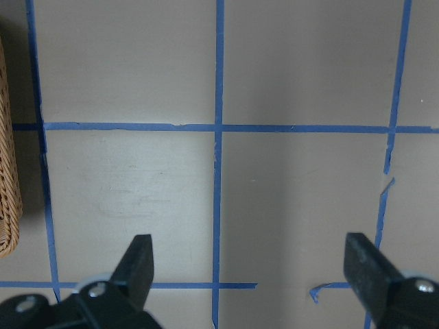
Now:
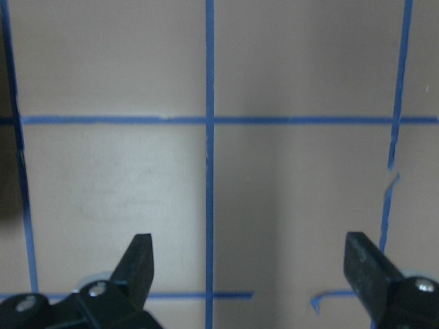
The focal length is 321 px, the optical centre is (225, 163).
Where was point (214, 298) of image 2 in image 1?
[220, 288]
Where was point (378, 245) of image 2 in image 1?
[374, 244]
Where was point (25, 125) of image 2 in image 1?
[47, 131]
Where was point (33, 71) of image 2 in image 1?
[55, 81]
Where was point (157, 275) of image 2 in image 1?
[168, 268]
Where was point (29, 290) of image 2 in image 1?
[51, 279]
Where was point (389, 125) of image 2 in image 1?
[386, 133]
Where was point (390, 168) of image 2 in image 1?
[386, 173]
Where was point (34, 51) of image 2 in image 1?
[56, 62]
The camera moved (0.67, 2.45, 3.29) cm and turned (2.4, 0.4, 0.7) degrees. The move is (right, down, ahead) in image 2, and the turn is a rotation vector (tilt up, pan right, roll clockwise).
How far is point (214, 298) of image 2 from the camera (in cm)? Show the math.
Match in image 1: (220, 288)
Lens distortion: small
Corrected for the turn = (220, 288) rotated by (-2.4, -0.4, -0.7) degrees = (219, 304)
Disparity in y = 304 - 298 = 6 px, too small to triangulate
Estimated depth ≈ 45.2 cm
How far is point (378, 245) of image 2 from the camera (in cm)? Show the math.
Match in image 1: (374, 244)
Lens distortion: small
Corrected for the turn = (374, 244) rotated by (-2.4, -0.4, -0.7) degrees = (374, 256)
Disparity in y = 256 - 245 = 11 px
Pixels from centre = 256 - 163 = 93 px
Depth = (focal length * move down - pixels from centre * move ahead) / disparity = (321 * 2.45 - 93 * 3.29) / 11 = (786.45 - 305.97) / 11 = 480.48 / 11 = 43.7 cm
